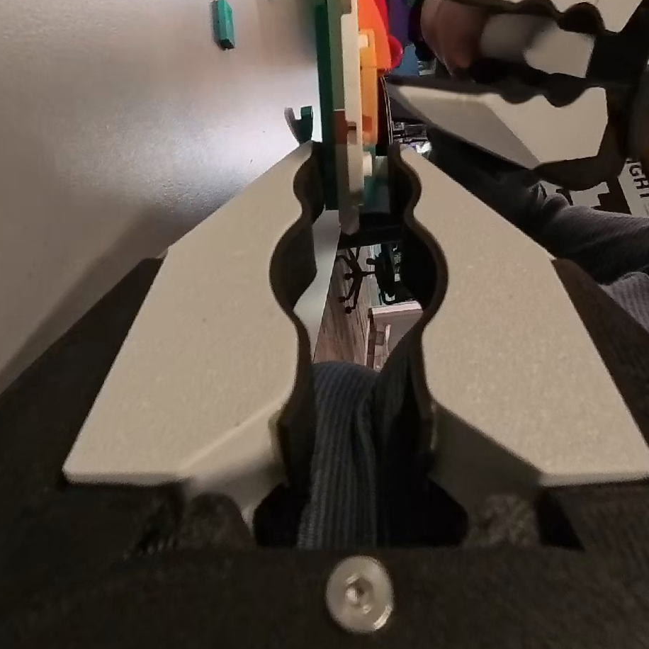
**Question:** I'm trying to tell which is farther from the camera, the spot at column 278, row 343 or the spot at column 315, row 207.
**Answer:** The spot at column 315, row 207

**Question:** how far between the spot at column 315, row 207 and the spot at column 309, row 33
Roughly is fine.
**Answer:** ~34 cm

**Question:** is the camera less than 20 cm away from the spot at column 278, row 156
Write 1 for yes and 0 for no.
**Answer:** 0

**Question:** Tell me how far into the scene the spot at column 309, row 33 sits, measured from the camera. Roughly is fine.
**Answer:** ~40 cm

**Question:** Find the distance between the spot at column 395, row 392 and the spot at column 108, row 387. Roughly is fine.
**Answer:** ~18 cm

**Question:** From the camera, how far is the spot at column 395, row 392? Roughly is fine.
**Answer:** ~25 cm

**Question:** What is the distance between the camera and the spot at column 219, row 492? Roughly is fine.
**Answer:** ~7 cm

